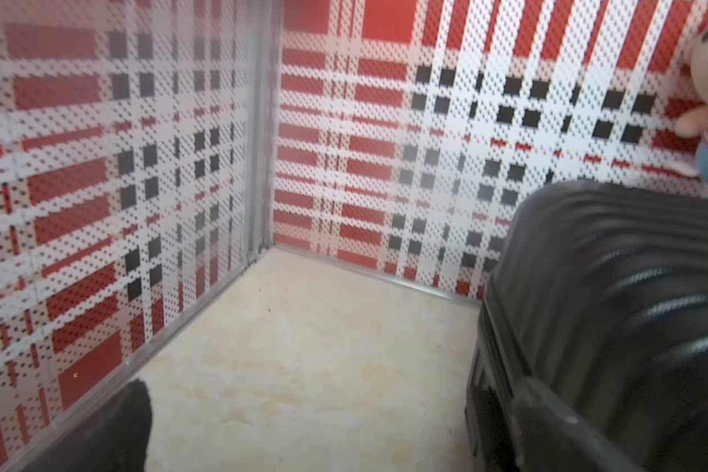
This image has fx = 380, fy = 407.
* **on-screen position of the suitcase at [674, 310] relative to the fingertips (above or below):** Above.
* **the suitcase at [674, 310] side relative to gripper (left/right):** Right.
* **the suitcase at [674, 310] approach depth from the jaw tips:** 4.8 centimeters.
